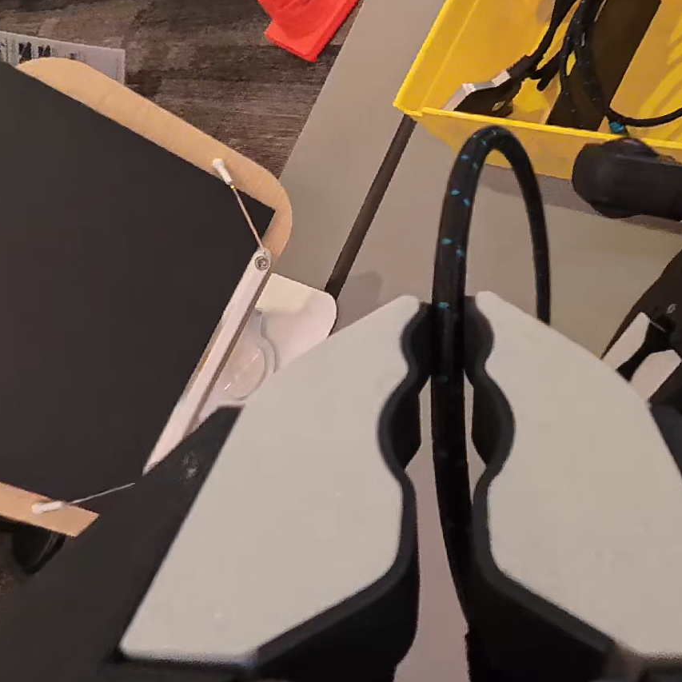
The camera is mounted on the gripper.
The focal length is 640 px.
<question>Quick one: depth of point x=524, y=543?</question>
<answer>approximately 0.071 meters</answer>
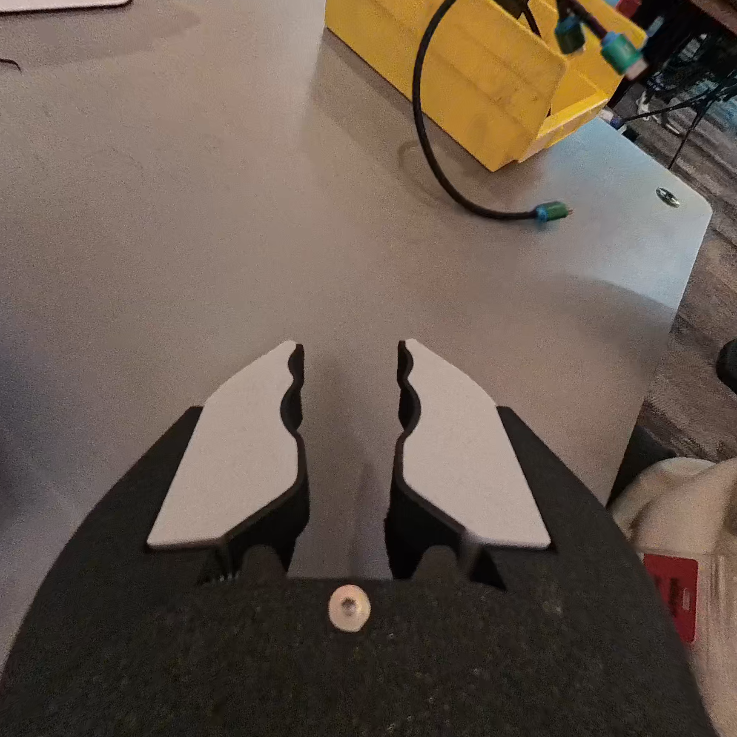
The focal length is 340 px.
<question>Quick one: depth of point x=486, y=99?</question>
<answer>approximately 0.325 meters</answer>
